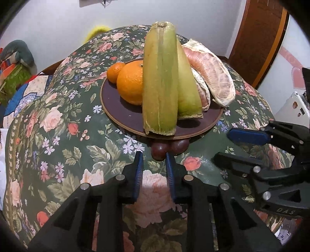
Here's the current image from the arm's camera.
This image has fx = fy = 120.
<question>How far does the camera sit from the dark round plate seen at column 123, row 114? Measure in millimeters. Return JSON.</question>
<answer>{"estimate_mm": 147}</answer>
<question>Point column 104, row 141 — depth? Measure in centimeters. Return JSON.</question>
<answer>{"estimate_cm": 13}</answer>
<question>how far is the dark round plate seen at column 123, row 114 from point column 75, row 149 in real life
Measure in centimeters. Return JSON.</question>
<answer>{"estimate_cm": 8}</answer>
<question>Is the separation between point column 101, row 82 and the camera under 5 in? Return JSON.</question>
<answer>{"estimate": false}</answer>
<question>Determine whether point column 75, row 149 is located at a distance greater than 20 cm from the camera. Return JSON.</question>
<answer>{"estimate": false}</answer>
